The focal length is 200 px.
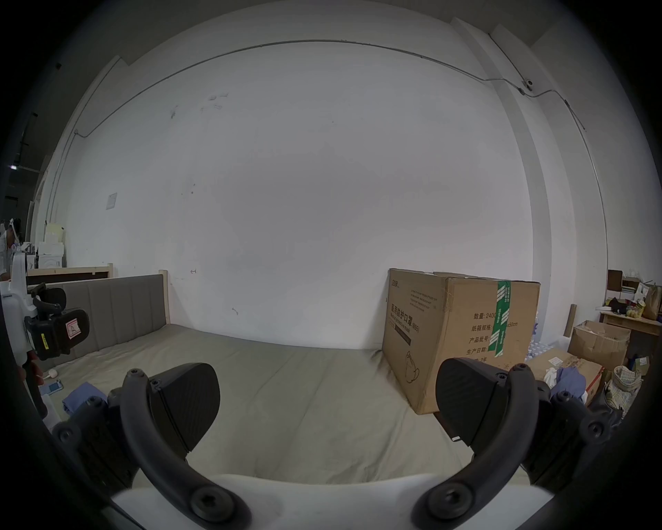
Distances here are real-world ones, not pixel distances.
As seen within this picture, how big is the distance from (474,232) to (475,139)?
0.803 m

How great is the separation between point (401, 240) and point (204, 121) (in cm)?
176.8

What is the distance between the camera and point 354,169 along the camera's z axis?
109.7cm

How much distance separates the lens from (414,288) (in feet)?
2.467

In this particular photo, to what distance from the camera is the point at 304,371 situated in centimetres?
81.8

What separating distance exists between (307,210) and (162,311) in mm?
1240

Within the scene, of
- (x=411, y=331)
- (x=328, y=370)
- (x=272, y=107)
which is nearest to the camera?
(x=411, y=331)

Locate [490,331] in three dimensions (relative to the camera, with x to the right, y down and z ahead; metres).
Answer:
(0.551, 0.228, 0.506)

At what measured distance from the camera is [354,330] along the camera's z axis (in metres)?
1.125

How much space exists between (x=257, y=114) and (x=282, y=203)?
76.5 centimetres

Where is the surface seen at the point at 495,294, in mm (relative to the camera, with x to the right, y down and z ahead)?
(552, 96, 505)

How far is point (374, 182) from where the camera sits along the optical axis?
1.099m

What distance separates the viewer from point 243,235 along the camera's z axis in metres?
1.107

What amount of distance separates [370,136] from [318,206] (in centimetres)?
60.2

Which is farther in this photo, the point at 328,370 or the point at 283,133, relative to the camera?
the point at 283,133

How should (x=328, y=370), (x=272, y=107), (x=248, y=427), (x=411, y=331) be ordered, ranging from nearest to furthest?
1. (x=248, y=427)
2. (x=411, y=331)
3. (x=328, y=370)
4. (x=272, y=107)

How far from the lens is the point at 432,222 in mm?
1103

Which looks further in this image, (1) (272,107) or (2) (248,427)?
(1) (272,107)

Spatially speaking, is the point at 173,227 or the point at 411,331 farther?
the point at 173,227

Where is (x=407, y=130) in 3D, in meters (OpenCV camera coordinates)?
(0.524, -0.936, 1.083)

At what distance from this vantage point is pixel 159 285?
3.316ft

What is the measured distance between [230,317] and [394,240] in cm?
112.0

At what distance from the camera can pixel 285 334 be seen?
3.672 feet
